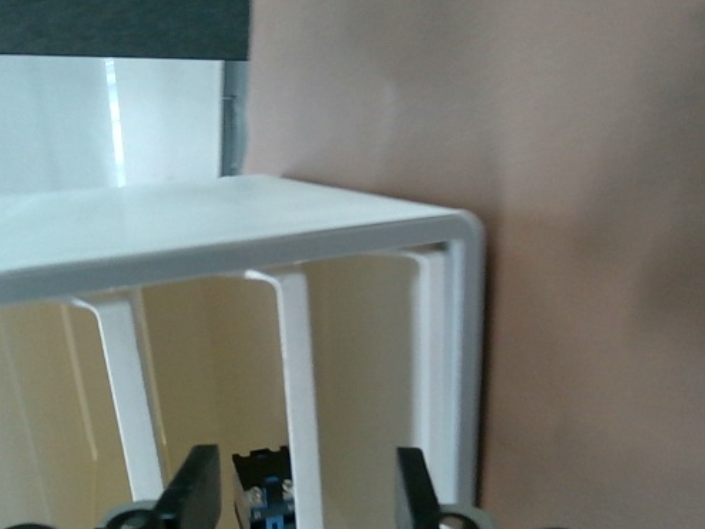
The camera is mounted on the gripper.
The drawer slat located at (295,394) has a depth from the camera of 237 mm.
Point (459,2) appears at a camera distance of 260 mm.
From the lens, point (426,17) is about 286 mm away.
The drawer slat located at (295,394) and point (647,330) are 138 mm apart.
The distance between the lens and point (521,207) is 233 mm.
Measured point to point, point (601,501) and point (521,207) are 118 mm apart.
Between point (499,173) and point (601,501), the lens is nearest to point (601,501).
